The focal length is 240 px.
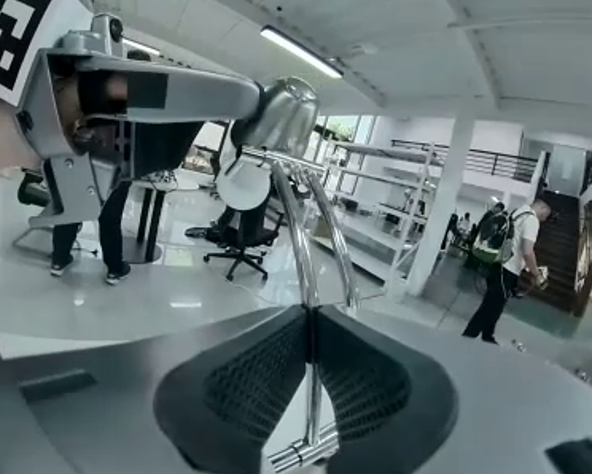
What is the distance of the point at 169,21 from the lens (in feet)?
8.706

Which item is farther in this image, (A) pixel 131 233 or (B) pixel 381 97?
(B) pixel 381 97

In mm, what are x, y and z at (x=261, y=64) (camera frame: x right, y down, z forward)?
(-686, -3113, 3679)

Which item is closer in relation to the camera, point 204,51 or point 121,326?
point 121,326

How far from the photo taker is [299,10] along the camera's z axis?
191.4cm

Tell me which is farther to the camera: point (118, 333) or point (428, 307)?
point (428, 307)

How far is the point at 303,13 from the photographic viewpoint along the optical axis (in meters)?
1.961

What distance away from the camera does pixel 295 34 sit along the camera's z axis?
238.8 cm

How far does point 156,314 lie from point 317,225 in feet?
9.788

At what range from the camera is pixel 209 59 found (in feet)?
11.817

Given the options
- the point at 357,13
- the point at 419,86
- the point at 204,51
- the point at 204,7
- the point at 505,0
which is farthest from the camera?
the point at 204,51

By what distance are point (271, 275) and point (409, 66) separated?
10.217 ft

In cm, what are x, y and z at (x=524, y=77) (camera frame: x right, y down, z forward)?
(249.0, -160.4, 157.9)

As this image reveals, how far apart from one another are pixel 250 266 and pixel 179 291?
3.057 feet

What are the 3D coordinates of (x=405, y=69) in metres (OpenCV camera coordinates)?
(1.430, -2.151, 2.463)

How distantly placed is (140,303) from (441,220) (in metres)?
3.461

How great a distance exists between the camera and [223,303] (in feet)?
6.849

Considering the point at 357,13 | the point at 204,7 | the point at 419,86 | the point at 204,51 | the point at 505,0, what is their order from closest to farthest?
1. the point at 505,0
2. the point at 357,13
3. the point at 204,7
4. the point at 419,86
5. the point at 204,51

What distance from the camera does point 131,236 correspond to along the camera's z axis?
8.113 feet

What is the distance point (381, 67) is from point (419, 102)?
92.6 centimetres

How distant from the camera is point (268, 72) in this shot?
4.001m

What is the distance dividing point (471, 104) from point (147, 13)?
513.1 cm

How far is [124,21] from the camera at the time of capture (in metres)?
2.526
